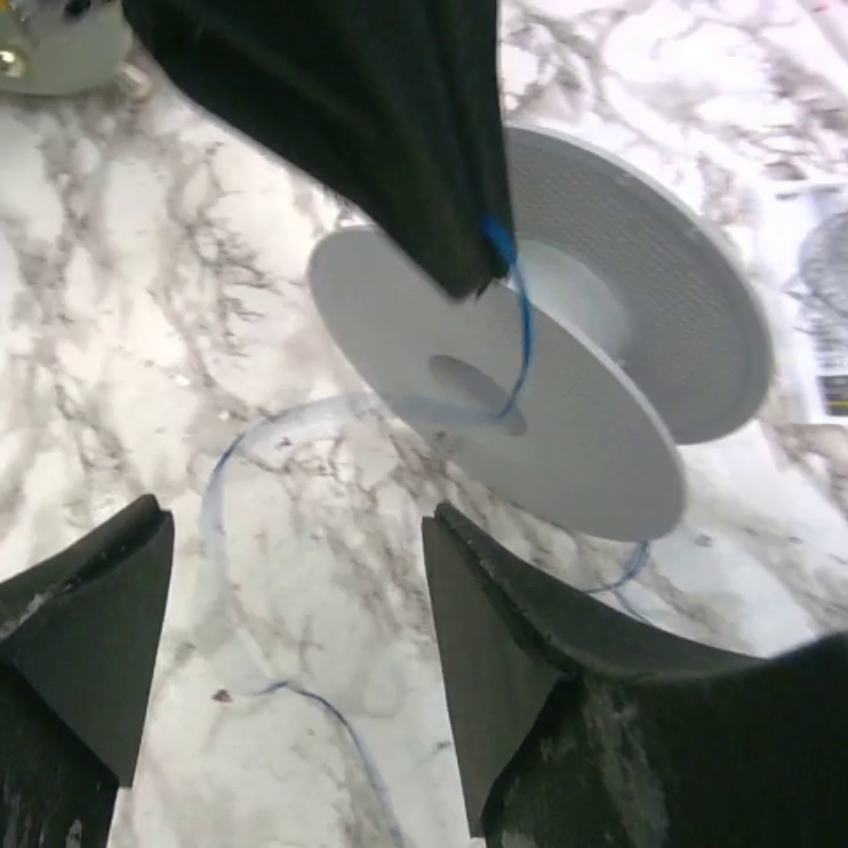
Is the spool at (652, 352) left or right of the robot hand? Hmm, right.
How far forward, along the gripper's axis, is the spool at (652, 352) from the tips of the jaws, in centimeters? 14.1 cm along the approach axis.
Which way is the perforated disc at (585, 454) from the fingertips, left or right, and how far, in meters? Just about 0.113 m right.
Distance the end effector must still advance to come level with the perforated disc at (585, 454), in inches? 3.5 in more.
